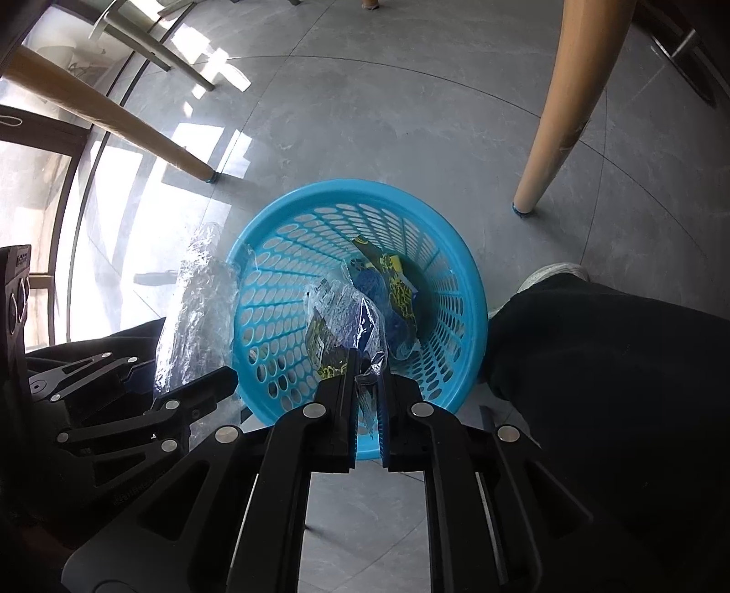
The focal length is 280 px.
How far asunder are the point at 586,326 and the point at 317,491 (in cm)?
64.5

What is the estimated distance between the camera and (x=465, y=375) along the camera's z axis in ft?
0.723

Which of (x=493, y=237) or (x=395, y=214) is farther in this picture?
(x=493, y=237)

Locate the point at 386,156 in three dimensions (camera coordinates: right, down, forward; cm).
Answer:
(4.4, -24.5, 48.0)

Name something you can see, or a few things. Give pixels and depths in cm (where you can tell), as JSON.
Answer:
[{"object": "round blue perforated plastic basket", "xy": [456, 365], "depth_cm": 24.4}, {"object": "printed clear plastic wrapper", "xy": [347, 319]}]

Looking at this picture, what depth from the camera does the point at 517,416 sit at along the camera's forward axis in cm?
43.5

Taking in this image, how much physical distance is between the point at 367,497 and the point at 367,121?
80.5cm

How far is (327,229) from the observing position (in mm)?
329

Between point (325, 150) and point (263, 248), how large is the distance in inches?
12.54

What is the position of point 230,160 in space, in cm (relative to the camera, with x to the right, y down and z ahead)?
(-31.1, -30.0, 56.0)

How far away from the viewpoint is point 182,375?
12.8 centimetres

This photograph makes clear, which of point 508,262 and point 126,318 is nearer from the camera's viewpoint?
point 508,262

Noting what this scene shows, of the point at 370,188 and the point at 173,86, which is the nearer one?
the point at 370,188

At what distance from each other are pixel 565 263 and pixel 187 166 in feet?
2.438

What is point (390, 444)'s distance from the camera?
69mm

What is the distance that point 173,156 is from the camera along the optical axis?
0.407 metres

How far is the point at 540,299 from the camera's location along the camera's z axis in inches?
10.61

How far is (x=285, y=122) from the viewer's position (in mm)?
526
